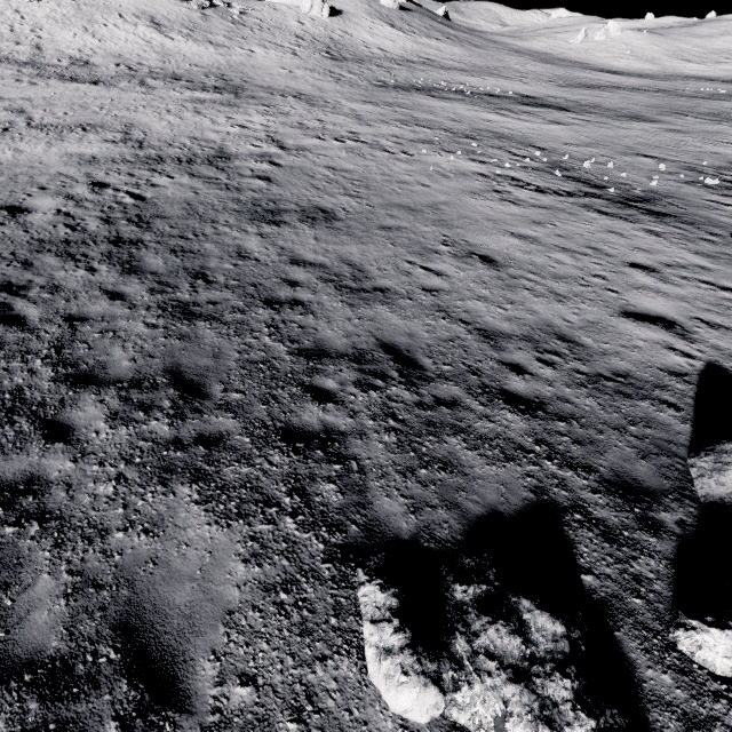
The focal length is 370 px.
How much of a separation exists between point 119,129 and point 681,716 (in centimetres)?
2793

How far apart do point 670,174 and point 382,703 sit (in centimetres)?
2606

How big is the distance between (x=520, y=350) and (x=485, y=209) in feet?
28.0

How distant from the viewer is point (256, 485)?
5.21 meters

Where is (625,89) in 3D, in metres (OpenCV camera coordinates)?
(30.08, -32.07, 42.50)

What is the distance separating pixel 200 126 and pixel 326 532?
79.1ft

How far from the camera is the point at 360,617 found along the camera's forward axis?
4074 millimetres

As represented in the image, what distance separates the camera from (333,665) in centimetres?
375

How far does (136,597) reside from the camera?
4090 millimetres

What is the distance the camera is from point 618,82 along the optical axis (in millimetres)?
46500

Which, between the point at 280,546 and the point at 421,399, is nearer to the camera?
the point at 280,546

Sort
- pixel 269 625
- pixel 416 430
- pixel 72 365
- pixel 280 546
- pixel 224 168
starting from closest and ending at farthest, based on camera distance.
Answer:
pixel 269 625, pixel 280 546, pixel 416 430, pixel 72 365, pixel 224 168

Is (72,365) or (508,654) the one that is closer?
(508,654)

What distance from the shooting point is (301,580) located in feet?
14.2

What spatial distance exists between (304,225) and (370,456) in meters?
9.34

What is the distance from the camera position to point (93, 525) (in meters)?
4.65

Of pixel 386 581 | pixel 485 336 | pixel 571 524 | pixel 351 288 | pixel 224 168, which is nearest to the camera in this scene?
pixel 386 581

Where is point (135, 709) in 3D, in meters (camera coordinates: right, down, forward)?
(-2.16, 3.22, 3.42)

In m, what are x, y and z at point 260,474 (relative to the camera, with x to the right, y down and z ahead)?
(-1.55, 1.58, 5.36)

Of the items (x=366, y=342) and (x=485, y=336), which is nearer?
(x=366, y=342)

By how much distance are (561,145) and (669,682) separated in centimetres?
2652

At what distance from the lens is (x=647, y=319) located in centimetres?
948

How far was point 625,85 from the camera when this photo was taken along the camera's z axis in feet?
149
